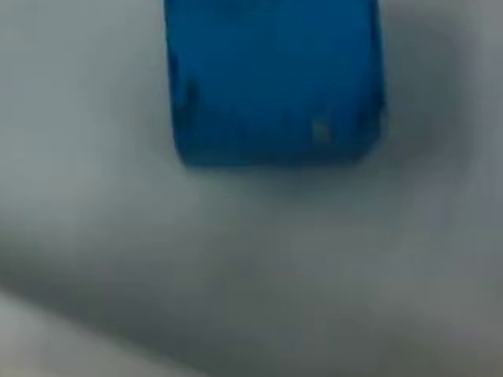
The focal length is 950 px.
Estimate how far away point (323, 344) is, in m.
0.259
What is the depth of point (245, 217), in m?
0.268
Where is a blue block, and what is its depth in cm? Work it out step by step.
Position in the image: (272, 21)
Edges: (169, 58), (379, 44)
Apparent size = √((379 - 169)² + (58 - 44)²) = 210 px
Physical size ≈ 4.8 cm
Distance = focal length × physical size / apparent size = 950 × 4.8 / 210 = 21.7 cm
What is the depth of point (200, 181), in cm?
27.1
